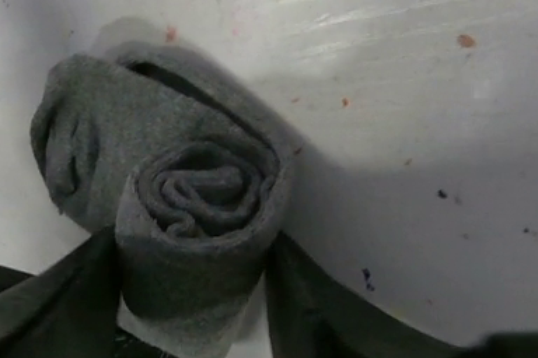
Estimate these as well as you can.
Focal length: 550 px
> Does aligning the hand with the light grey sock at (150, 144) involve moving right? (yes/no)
no
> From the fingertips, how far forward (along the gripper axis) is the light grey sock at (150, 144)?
2cm
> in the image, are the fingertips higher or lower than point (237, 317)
higher
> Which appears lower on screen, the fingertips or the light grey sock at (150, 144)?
the fingertips
